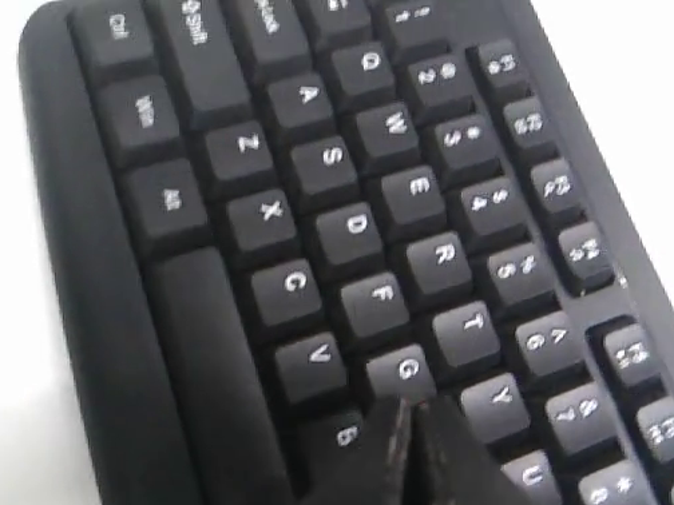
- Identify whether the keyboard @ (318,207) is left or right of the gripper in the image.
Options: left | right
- left
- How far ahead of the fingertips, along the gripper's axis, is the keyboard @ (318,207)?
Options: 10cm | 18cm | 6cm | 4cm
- 6cm
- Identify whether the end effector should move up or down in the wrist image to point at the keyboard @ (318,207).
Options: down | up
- up
